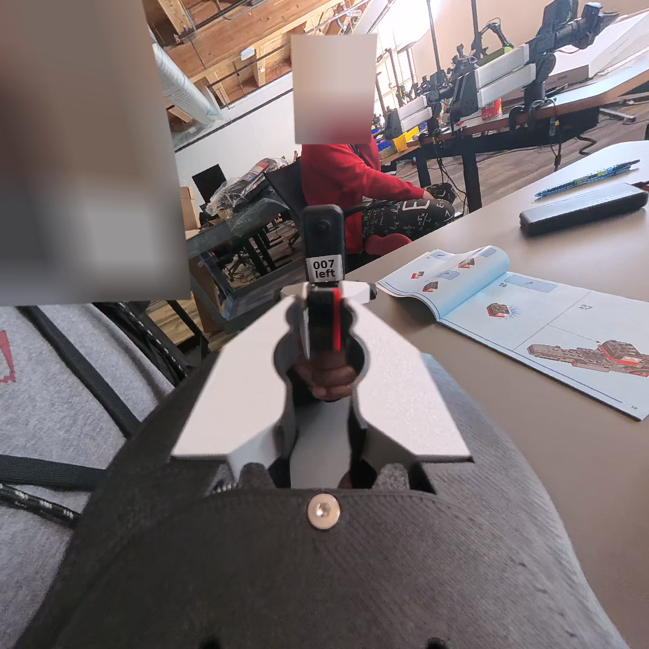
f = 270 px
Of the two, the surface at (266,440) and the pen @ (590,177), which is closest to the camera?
the surface at (266,440)
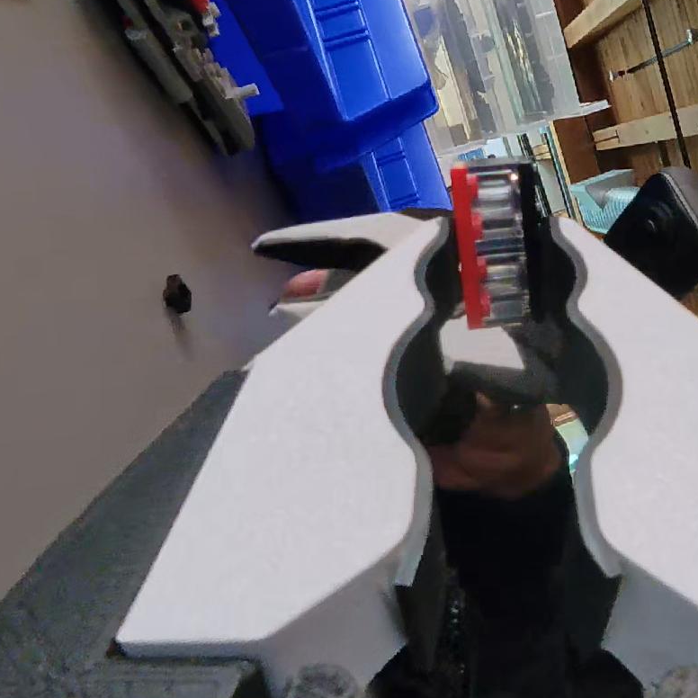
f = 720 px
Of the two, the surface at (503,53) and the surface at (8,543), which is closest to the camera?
the surface at (8,543)
